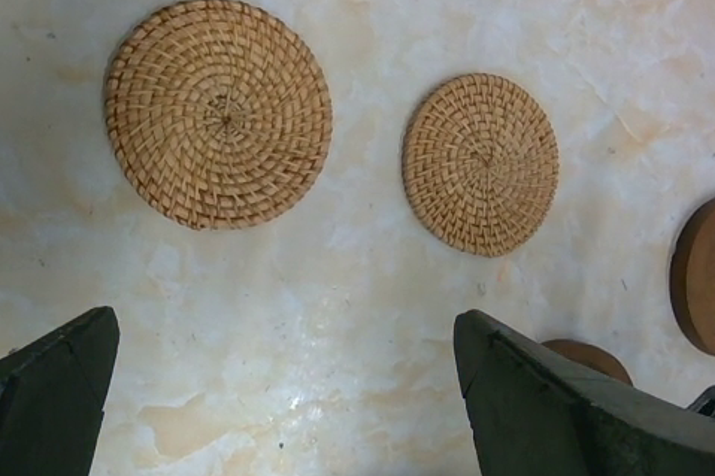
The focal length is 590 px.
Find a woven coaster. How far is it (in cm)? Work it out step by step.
Location: (217, 93)
Opposite edges: (106, 113), (330, 113)
Size in the image = 330 − 106 = 224 px
Actual size ≈ 10.5 cm
Distance = focal length × actual size / size in the image = 590 × 10.5 / 224 = 27.7 cm
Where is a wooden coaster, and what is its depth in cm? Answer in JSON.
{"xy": [711, 270], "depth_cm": 36.6}
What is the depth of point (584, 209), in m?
0.344
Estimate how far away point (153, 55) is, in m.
0.259
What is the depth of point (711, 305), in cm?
36.8
